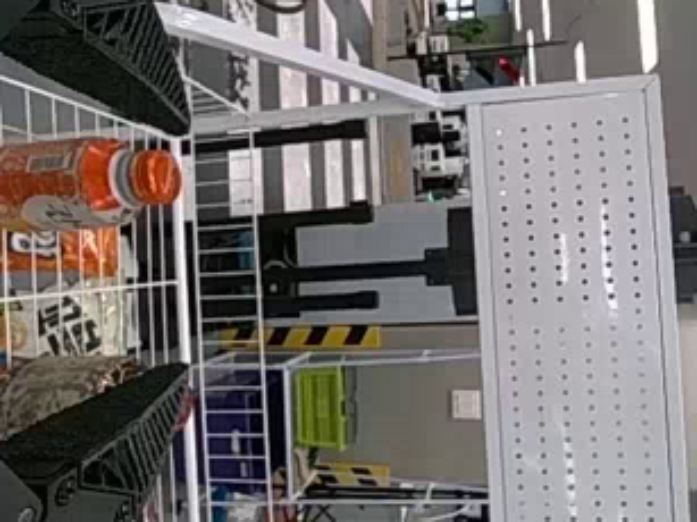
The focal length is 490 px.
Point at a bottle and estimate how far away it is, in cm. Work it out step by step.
Position in the image: (64, 184)
Edges: (75, 139), (82, 227)
Size in pixels = √((82 − 75)² + (227 − 139)²) = 88 px
Physical size ≈ 6.2 cm
Depth = focal length × physical size / size in pixels = 490 × 6.2 / 88 = 34.5 cm
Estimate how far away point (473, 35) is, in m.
8.25
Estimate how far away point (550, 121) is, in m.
0.50
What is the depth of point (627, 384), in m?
0.49
